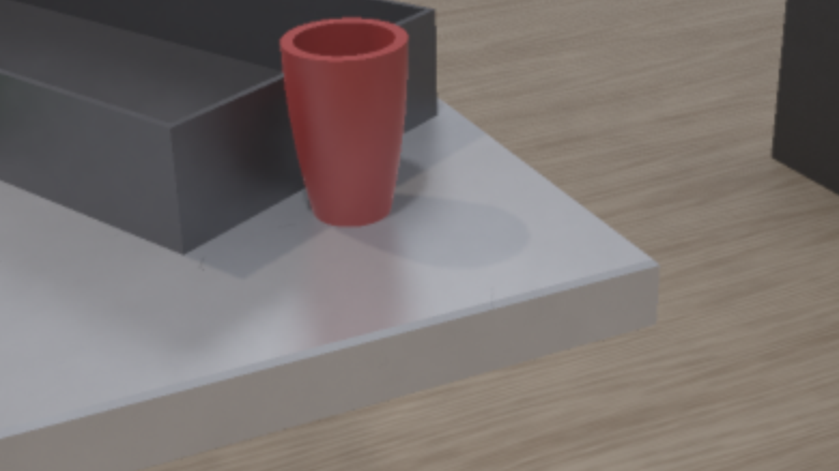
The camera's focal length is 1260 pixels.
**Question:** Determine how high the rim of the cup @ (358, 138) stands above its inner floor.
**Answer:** 72 mm

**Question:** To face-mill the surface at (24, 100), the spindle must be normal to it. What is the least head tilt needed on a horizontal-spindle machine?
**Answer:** 0 degrees

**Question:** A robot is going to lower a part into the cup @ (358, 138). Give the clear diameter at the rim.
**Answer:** 41 mm

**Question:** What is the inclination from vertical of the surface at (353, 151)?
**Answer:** 7 degrees

